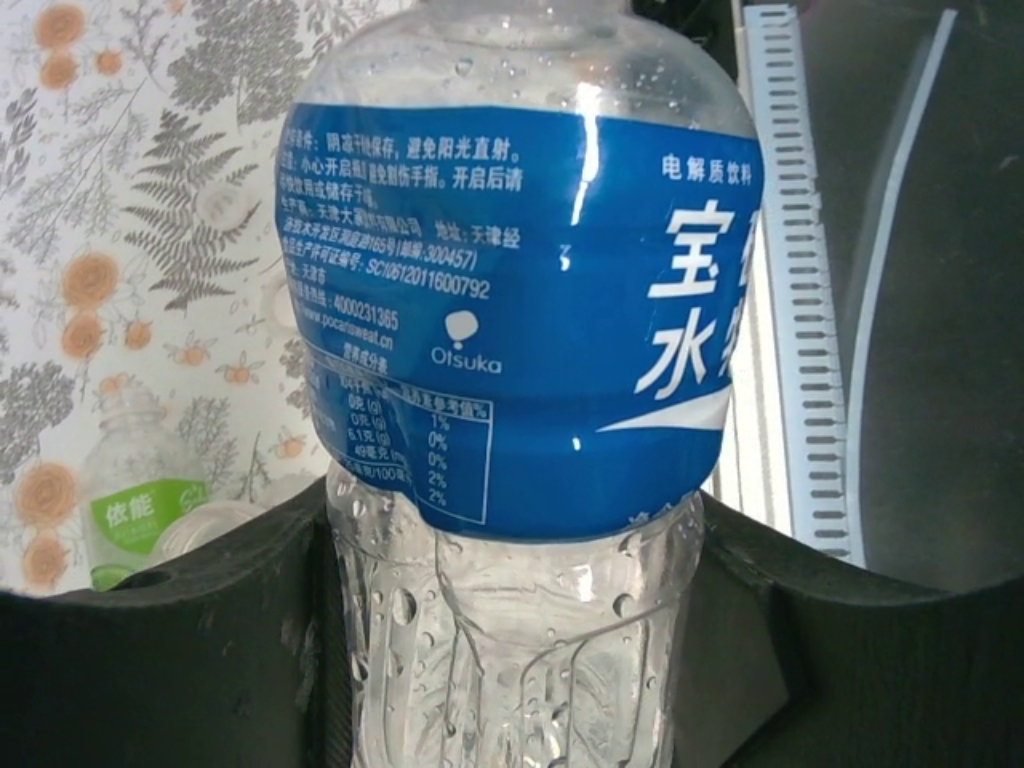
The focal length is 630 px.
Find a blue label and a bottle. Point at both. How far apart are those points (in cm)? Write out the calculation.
Blue label: pixel (517, 279), depth ≈ 6.4 cm
Bottle: pixel (133, 495), depth ≈ 34.1 cm
Offset in the image plane ≈ 21.7 cm
Depth offset = 34.1 - 6.4 = 27.7 cm
Straight-line distance = √(offset in the image plane² + depth offset²) = √(21.7² + 27.7²) = 35.2 cm
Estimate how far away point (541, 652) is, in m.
0.081
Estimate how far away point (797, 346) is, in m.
0.395
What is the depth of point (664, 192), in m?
0.065
